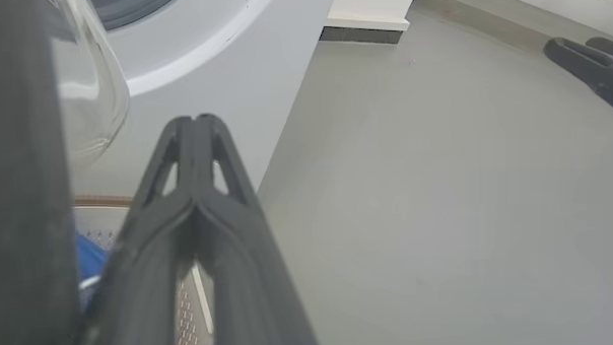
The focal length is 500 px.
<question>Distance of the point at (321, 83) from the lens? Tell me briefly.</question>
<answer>The point at (321, 83) has a depth from the camera of 113.5 cm.</answer>
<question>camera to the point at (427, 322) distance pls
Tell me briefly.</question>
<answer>Along the camera's viewing axis, the point at (427, 322) is 77.5 cm out.</answer>
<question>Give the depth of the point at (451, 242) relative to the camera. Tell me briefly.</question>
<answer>Seen from the camera, the point at (451, 242) lies at a depth of 90.4 cm.</answer>
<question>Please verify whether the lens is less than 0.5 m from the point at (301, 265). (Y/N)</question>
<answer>N</answer>
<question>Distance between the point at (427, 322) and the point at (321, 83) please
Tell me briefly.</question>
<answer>Going straight from the point at (427, 322) to the point at (321, 83) covers 55.8 cm.</answer>
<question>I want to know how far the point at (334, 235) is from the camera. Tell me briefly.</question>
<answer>The camera is separated from the point at (334, 235) by 82.7 cm.</answer>
